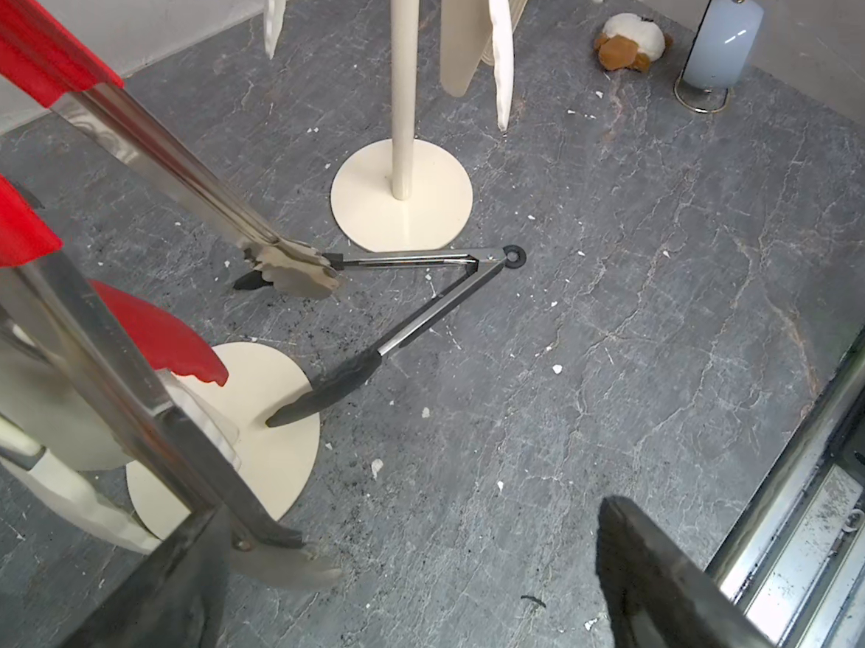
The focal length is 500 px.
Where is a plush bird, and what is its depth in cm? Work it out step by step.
Position in the image: (631, 41)
Edge pixels: (605, 69), (650, 20)
Size in the image = sqrt((650 - 605)**2 + (69 - 20)**2) = 67 px
Real size ~ 7.5 cm
Depth = focal length * real size / size in the image = 500 * 7.5 / 67 = 56.0 cm
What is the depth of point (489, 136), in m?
0.54
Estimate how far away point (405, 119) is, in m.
0.41
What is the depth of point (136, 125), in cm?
15.9
